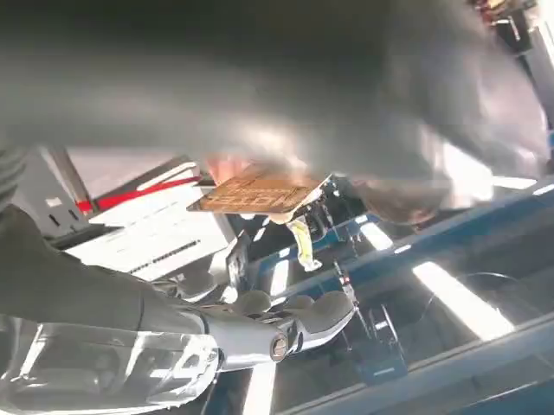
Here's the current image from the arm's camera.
1. 600 centimetres — is pixel (374, 268) closer than that to the camera? (yes/no)
yes
2. Any idea how far pixel (374, 268) is from pixel (368, 367)? In cm, please. A rough figure will do. Say it as you would aloud.
two hundred thirty-seven centimetres
3. What's the distance to pixel (368, 367) from the camera position? In cm, please. A rough figure will do. Say it as you would aloud.
two hundred five centimetres
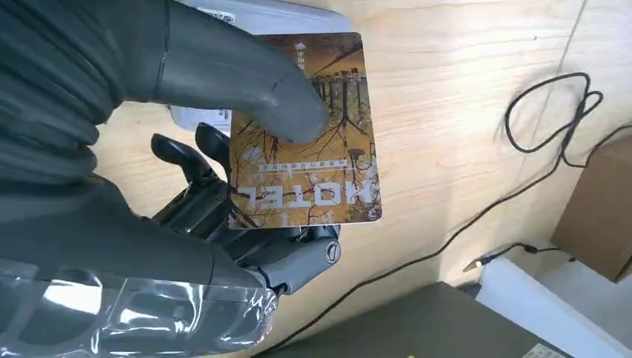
4. 7 centimetres — is the card at pixel (304, 179) closer than that to the camera? (yes/no)
no
5. Any idea how far pixel (520, 286) is from the card at pixel (304, 179)? In cm, please. A rough figure will do. Say it as you would aloud.
fifty-nine centimetres
6. What's the distance to pixel (563, 318) from the camera position? In cm, please. A rough figure will do. Say it as you would aloud.
forty-nine centimetres
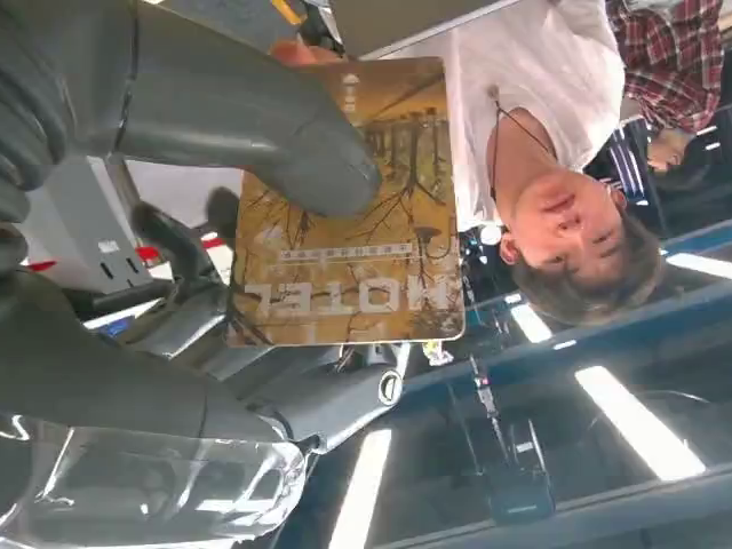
7. 200 centimetres — is pixel (60, 257) closer than that to the camera? (yes/no)
yes
8. Any idea how far pixel (674, 331) is from pixel (710, 90)? In cm, please. A rough figure will do. Say it as you would aloud.
two hundred sixty-one centimetres
9. What's the distance to pixel (637, 522) from the camera position? In cm, please. A rough figure will do. Say it as you would aloud.
two hundred five centimetres
